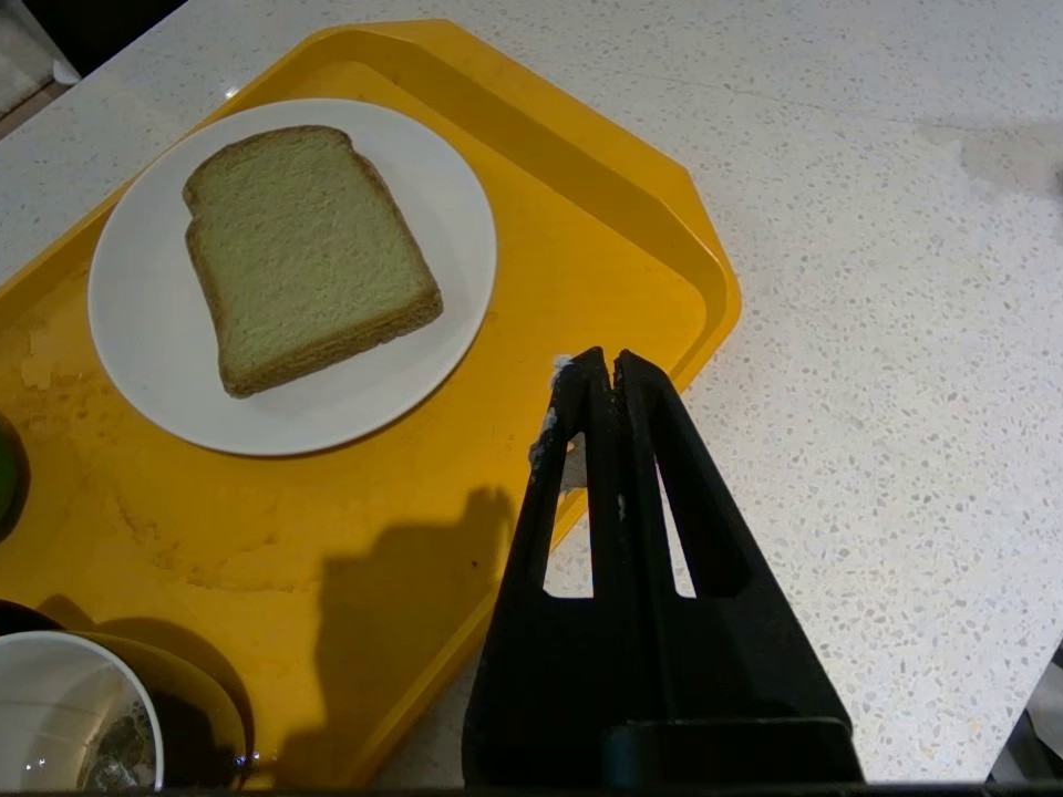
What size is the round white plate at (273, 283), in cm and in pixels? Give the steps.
Actual size ≈ 20.9 cm
Edge pixels: (98, 354), (486, 199)
Size in the image = √((486 − 98)² + (354 − 199)²) = 418 px
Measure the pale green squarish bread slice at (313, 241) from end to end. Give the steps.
Actual size ≈ 10.3 cm
Edge pixels: (202, 286), (397, 208)
Size in the image = √((397 − 202)² + (286 − 208)²) = 210 px
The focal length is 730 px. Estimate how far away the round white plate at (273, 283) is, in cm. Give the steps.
Depth = focal length × actual size / size in the image = 730 × 20.9 / 418 = 36.5 cm
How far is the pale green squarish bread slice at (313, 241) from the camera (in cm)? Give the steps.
Depth = focal length × actual size / size in the image = 730 × 10.3 / 210 = 35.8 cm
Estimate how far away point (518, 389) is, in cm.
36.1
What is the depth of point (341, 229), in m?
0.364
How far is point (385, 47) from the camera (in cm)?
42.0
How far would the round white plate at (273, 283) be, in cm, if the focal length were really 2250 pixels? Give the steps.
Depth = focal length × actual size / size in the image = 2250 × 20.9 / 418 = 112.5 cm
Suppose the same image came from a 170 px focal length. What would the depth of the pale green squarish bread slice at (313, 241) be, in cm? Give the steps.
Depth = focal length × actual size / size in the image = 170 × 10.3 / 210 = 8.3 cm
